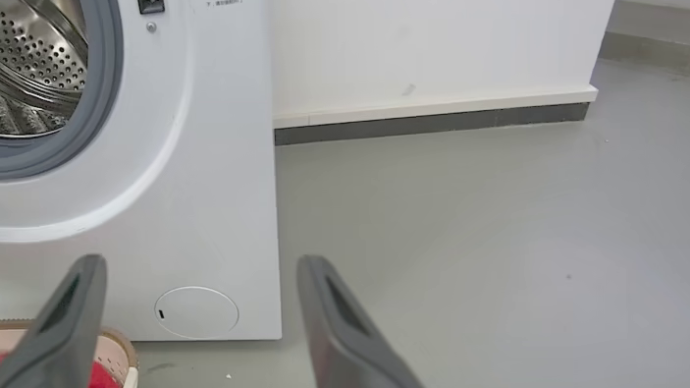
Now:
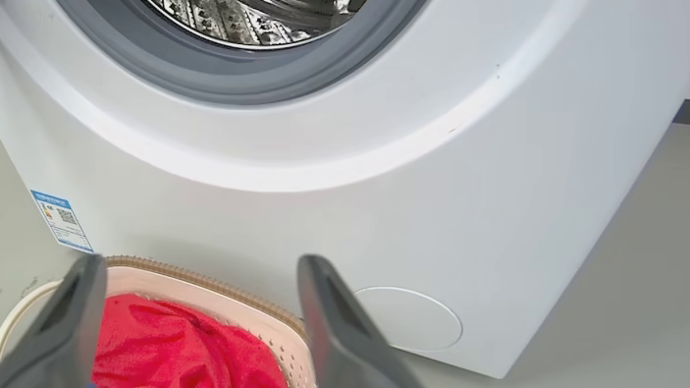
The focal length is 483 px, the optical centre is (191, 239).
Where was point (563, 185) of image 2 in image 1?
[240, 183]
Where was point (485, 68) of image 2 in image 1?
[167, 121]
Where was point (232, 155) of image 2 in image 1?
[31, 216]
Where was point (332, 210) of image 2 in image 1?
[114, 240]
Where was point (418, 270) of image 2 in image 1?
[189, 270]
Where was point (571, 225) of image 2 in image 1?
[258, 209]
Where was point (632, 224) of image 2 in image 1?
[358, 213]
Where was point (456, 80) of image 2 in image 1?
[155, 131]
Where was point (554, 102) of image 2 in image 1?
[208, 133]
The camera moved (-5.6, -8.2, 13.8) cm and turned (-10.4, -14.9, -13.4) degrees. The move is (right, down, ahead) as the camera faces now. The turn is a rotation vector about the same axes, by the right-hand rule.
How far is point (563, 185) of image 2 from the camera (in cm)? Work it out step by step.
Match in image 1: (240, 183)
Lens distortion: too large to triangulate
Estimated depth ~ 32.7 cm
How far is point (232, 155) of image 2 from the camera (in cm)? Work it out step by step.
Match in image 1: (31, 216)
Lens distortion: small
Without the rotation = (31, 216) rotated by (10.4, 14.9, 13.4) degrees = (178, 108)
Shift in x = 178 - 232 = -54 px
Pixels from centre = 178 - 191 = -13 px
Depth = (focal length * move right - pixels from centre * move ahead) / shift = (483 * (-5.6) - (-13) * 13.8) / (-54) = (-2704.8 - (-179.4)) / (-54) = -2525.4 / (-54) = 46.8 cm
